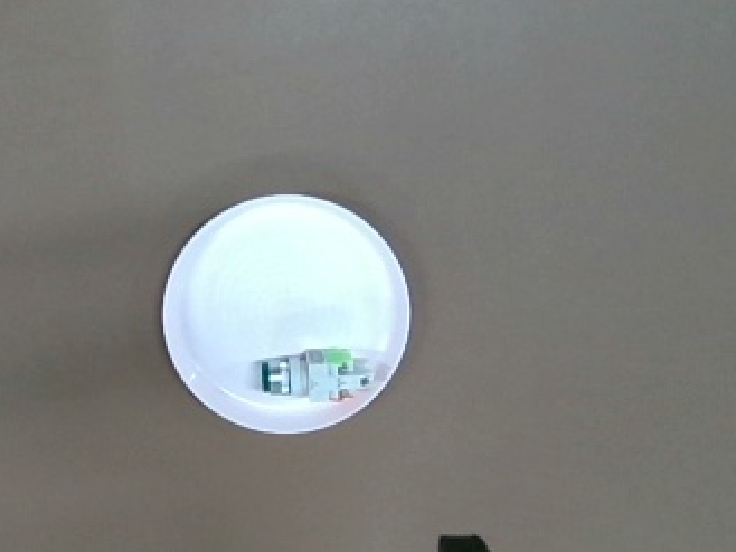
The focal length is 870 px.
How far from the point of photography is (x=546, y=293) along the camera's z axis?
27.09 inches

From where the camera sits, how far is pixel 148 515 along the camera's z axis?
687mm

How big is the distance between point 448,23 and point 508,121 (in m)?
0.085

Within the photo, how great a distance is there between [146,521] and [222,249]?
0.235m

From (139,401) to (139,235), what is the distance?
0.432ft

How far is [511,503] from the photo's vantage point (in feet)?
2.375

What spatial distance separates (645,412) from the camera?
720 mm

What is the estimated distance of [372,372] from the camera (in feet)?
2.197

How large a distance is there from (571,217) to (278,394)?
25.8cm

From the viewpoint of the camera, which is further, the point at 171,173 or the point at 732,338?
the point at 732,338

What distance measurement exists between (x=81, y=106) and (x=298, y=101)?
16.0 cm

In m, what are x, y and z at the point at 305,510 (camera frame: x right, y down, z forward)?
(-0.052, 0.188, 0.703)

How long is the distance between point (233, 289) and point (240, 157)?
0.099 meters

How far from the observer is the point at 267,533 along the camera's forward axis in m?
0.703

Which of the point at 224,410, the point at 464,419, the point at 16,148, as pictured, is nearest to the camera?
the point at 16,148

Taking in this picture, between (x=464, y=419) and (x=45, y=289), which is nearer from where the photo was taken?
(x=45, y=289)

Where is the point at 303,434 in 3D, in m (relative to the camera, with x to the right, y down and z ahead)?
(-0.053, 0.125, 0.688)

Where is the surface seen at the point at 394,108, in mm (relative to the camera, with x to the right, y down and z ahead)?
(18, -124, 642)

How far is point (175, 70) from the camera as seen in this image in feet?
2.014

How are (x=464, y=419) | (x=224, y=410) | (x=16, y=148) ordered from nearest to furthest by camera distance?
(x=16, y=148) → (x=224, y=410) → (x=464, y=419)

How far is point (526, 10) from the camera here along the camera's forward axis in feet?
2.095

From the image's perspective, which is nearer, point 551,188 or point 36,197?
point 36,197

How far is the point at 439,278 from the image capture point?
67.4 cm
